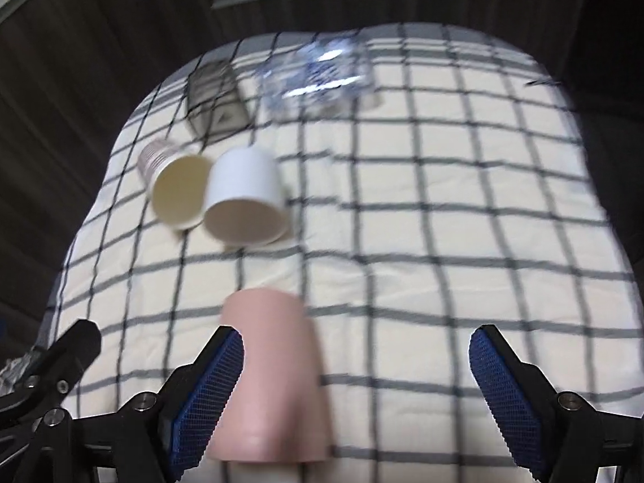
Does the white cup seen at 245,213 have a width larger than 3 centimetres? Yep.
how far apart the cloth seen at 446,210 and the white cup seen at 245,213 16.4 centimetres.
